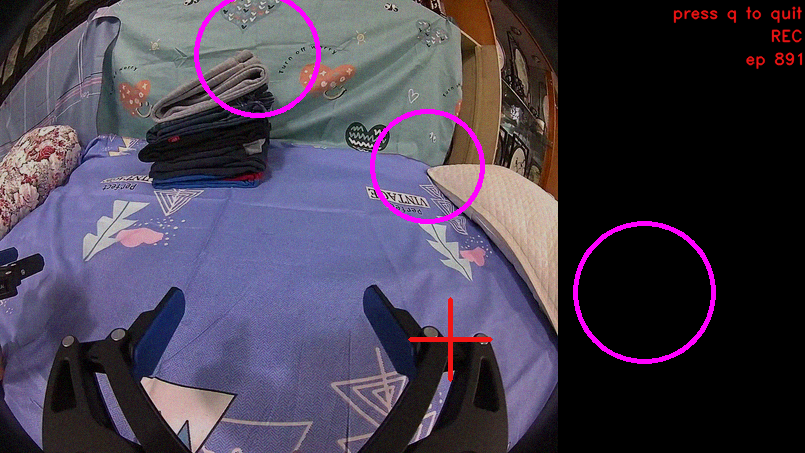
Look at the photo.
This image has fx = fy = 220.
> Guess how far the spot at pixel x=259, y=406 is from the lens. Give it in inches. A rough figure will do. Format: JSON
{"result_in": 5}
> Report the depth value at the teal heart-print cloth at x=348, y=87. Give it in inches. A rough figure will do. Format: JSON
{"result_in": 20}
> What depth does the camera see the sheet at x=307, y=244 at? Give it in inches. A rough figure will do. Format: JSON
{"result_in": 12}
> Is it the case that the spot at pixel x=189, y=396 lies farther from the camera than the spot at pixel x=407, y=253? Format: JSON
{"result": false}
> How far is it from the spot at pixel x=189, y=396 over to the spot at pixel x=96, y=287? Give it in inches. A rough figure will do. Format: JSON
{"result_in": 7}
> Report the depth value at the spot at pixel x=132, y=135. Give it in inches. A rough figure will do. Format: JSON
{"result_in": 23}
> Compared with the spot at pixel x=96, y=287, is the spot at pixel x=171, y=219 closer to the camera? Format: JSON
{"result": false}
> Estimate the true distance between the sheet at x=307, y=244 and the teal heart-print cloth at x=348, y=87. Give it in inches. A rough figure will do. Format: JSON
{"result_in": 20}
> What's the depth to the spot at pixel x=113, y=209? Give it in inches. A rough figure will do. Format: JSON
{"result_in": 13}
